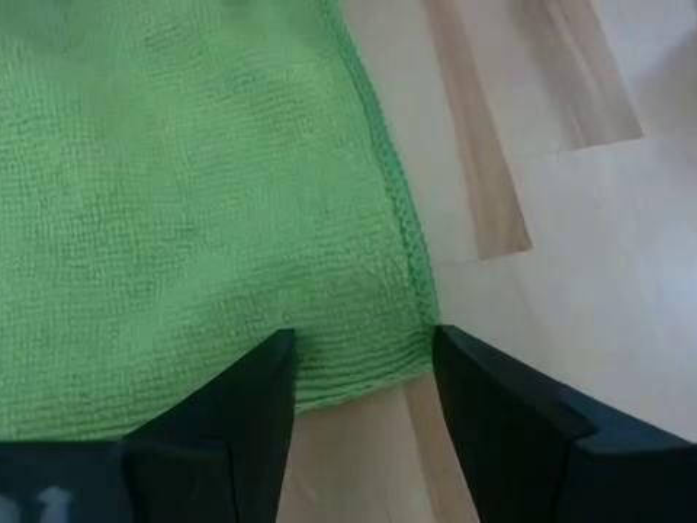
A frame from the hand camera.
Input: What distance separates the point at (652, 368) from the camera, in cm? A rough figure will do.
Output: Its depth is about 13cm.
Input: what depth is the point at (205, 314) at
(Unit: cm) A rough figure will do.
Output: Roughly 11cm.
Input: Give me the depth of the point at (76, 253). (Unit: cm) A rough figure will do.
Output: 12cm or so.
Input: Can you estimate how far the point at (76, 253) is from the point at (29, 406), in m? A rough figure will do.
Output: My estimate is 0.04m.
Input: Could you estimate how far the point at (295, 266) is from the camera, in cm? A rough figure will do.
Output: Maybe 12cm.
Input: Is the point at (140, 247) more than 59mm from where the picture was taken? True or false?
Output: true
